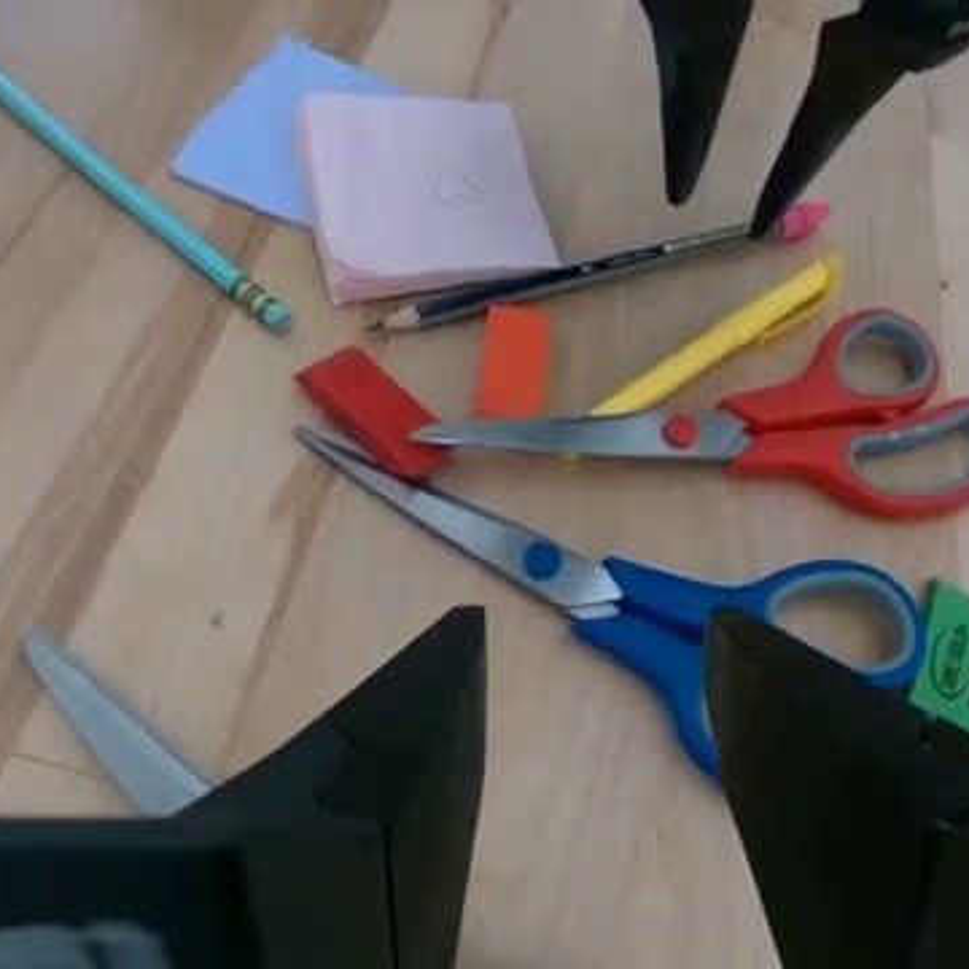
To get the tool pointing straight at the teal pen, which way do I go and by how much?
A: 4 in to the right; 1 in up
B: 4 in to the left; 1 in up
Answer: B
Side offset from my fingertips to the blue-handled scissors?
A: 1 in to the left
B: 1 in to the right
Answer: B
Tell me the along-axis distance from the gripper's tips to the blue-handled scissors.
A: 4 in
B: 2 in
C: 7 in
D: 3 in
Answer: A
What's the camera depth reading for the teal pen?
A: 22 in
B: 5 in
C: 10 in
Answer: C
